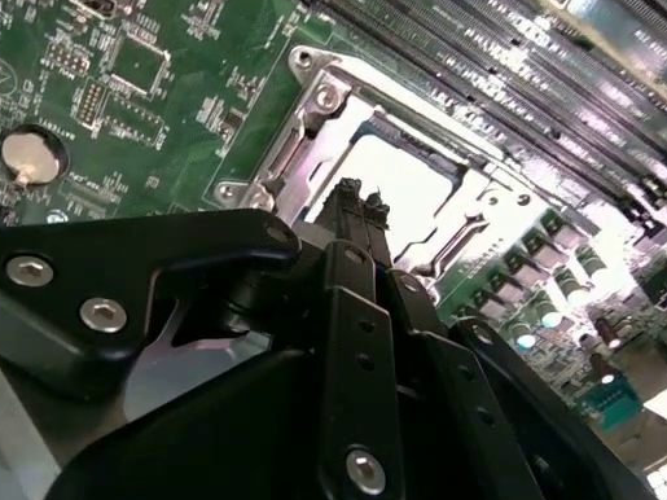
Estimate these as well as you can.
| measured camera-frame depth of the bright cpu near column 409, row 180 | 179 mm |
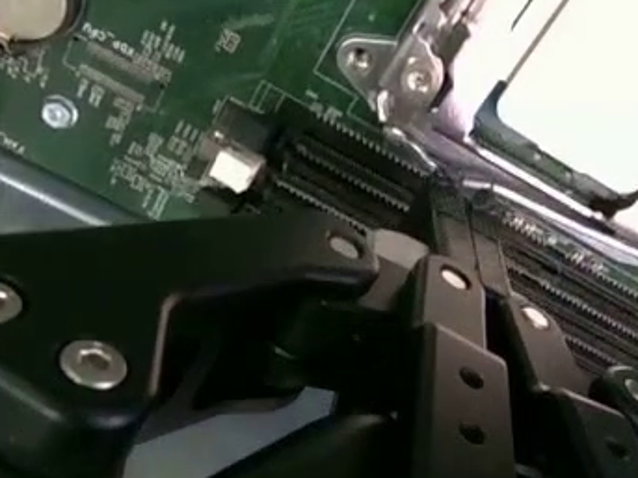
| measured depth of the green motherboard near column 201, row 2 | 158 mm |
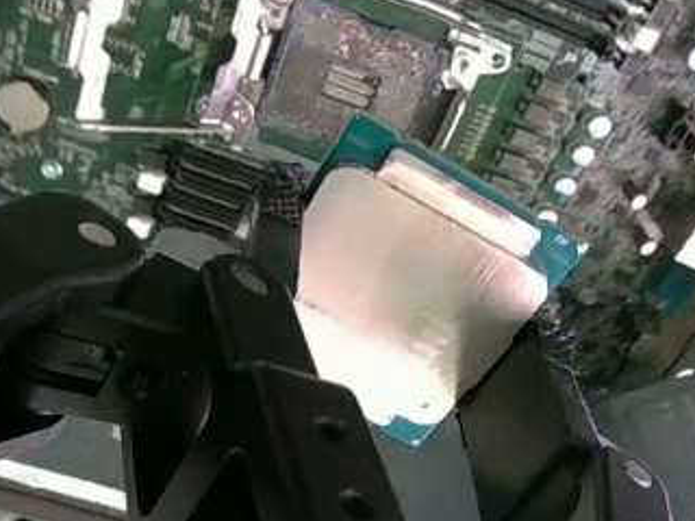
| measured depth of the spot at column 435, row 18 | 316 mm |
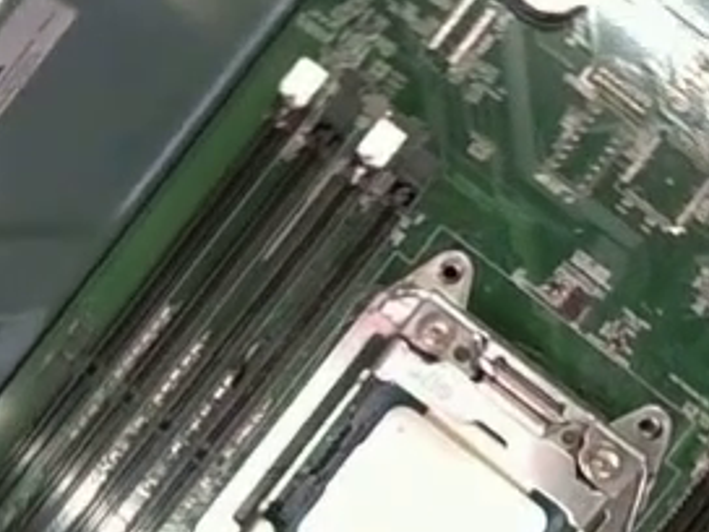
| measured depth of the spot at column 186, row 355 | 230 mm |
